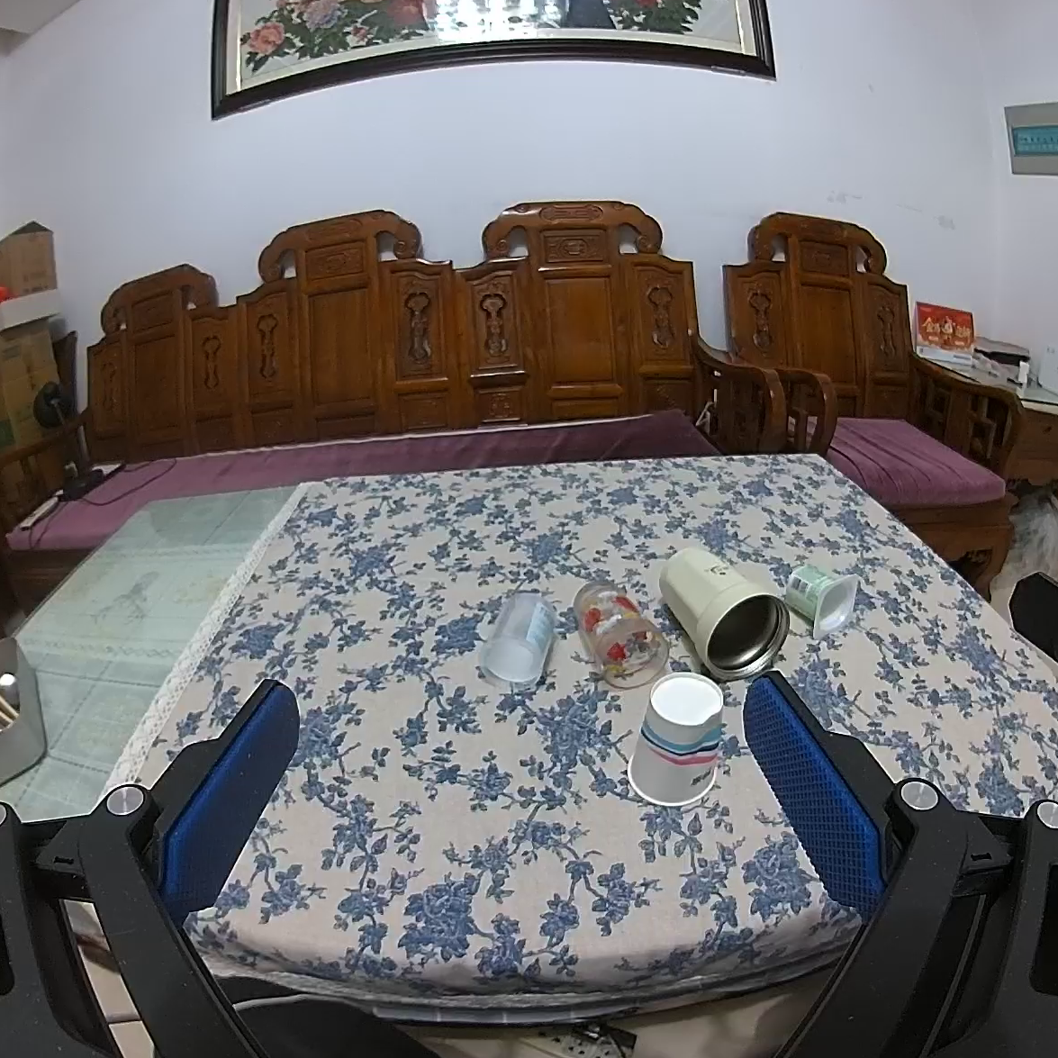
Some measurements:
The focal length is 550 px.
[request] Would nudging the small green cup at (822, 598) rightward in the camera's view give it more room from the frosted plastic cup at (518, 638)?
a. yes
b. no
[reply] a
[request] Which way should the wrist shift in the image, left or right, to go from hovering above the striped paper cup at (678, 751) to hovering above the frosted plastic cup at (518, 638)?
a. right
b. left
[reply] b
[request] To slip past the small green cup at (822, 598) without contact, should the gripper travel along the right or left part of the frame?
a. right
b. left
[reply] b
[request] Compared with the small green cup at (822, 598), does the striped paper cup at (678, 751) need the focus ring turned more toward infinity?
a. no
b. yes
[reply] a
